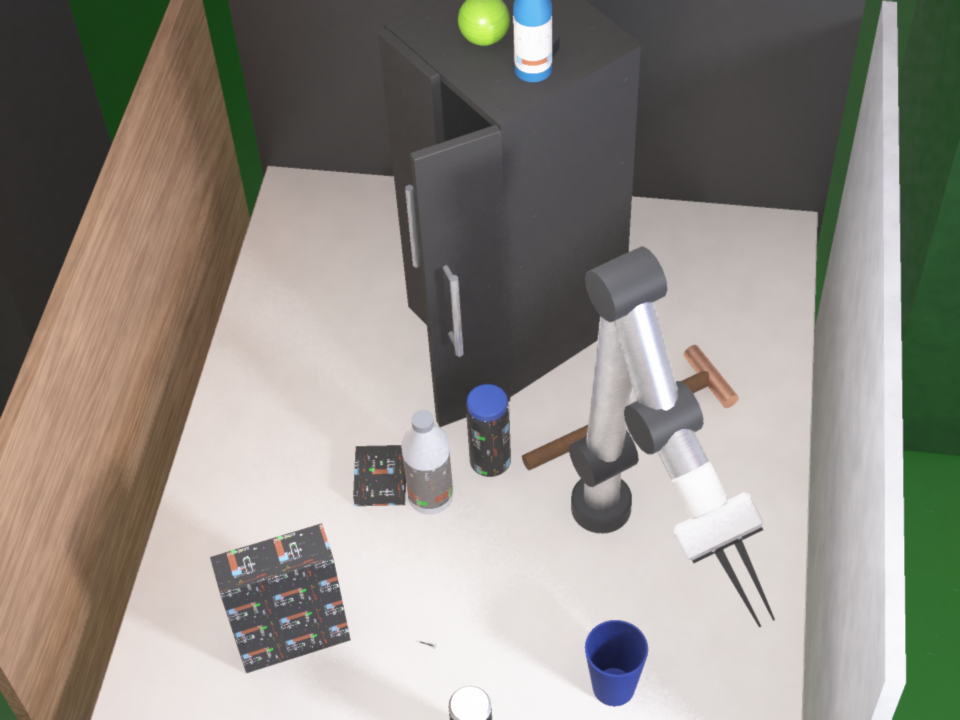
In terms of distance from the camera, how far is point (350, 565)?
224.0 cm

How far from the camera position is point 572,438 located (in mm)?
2328

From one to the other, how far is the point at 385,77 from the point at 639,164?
0.600m

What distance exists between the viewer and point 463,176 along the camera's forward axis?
6.533 feet

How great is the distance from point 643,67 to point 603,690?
0.948 metres

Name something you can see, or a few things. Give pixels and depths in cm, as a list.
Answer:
- cup (615, 657): 210.6 cm
- jar (488, 430): 222.3 cm

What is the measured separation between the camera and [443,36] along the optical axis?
206.9 centimetres

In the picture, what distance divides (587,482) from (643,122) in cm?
65.1

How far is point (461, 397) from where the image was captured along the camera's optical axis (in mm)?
2341

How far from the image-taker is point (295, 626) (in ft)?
6.861

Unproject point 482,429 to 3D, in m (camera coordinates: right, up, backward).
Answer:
(0.003, -0.096, -2.223)

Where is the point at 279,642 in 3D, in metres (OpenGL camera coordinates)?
(-0.264, -0.372, -2.109)

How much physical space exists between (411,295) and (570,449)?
443 mm

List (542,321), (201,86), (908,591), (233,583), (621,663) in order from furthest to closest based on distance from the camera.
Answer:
1. (908,591)
2. (201,86)
3. (542,321)
4. (621,663)
5. (233,583)

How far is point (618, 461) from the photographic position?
2146mm

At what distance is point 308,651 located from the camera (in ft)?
7.061

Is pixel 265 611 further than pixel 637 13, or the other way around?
pixel 637 13

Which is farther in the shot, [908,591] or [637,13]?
[908,591]
